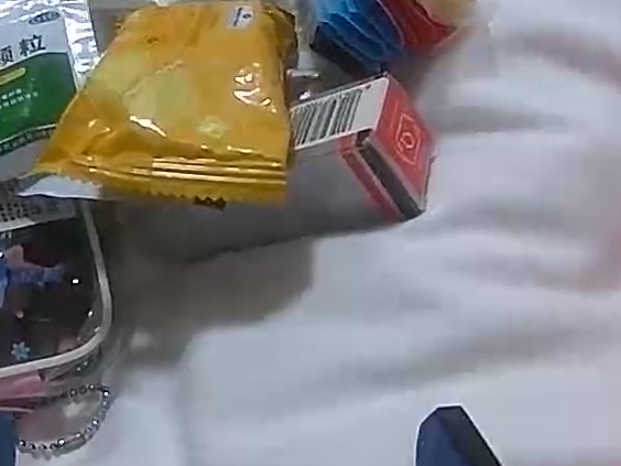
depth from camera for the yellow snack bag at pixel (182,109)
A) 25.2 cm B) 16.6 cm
B
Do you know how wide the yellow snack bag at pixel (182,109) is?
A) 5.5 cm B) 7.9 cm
A
